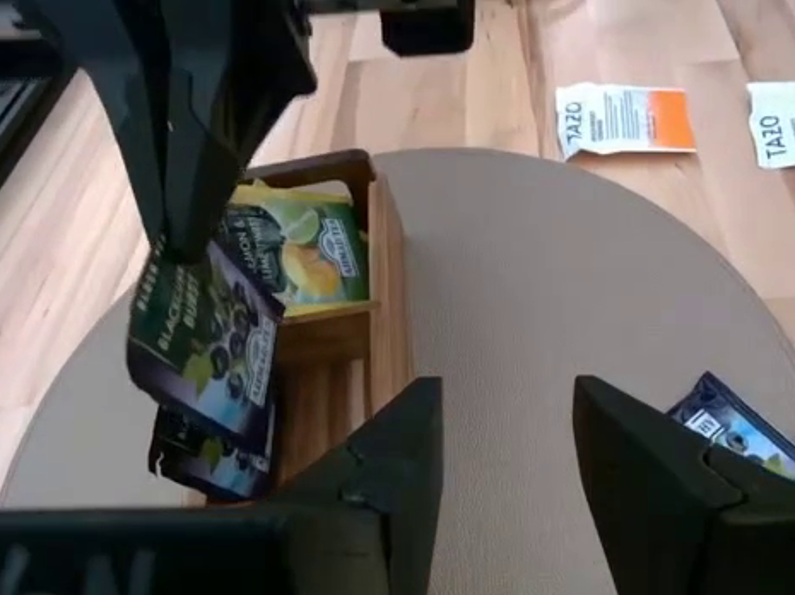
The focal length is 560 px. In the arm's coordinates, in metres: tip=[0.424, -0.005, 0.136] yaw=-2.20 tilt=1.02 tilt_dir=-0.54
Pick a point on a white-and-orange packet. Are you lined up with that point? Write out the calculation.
White-and-orange packet: pixel (614, 117)
Spot straight below the gripper: (537, 568)
Error right in the picture ≈ 0.069 m
Error up in the picture ≈ 0.253 m
Picture right, in the arm's axes = (cos(yaw), sin(yaw)) = (cos(-2.20), sin(-2.20)) = (-0.589, -0.808)
Picture up, in the arm's axes = (-sin(yaw), cos(yaw)) = (0.808, -0.589)
Move = error right × picture right + error up × picture up = 0.069 × (-0.589, -0.808) + 0.253 × (0.808, -0.589) = (0.164, -0.205) m
New position = tip + move = (0.424, -0.005) + (0.164, -0.205) = (0.588, -0.210) m
Length of the move = √(0.164² + (-0.205)²) = 0.263 m
Lined up (within 0.02 m)? 0.263 ≥ 0.02, so no
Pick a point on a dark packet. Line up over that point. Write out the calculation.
Dark packet: pixel (204, 312)
Spot straight below the gripper: (537, 568)
Error right in the picture ≈ -0.092 m
Error up in the picture ≈ 0.048 m
Picture right, in the arm's axes = (cos(yaw), sin(yaw)) = (cos(-2.20), sin(-2.20)) = (-0.589, -0.808)
Picture up, in the arm's axes = (-sin(yaw), cos(yaw)) = (0.808, -0.589)
Move = error right × picture right + error up × picture up = -0.092 × (-0.589, -0.808) + 0.048 × (0.808, -0.589) = (0.093, 0.046) m
New position = tip + move = (0.424, -0.005) + (0.093, 0.046) = (0.517, 0.041) m
Length of the move = √(0.093² + 0.046²) = 0.104 m
Already lined up (within 0.02 m)? 0.104 ≥ 0.02, so no
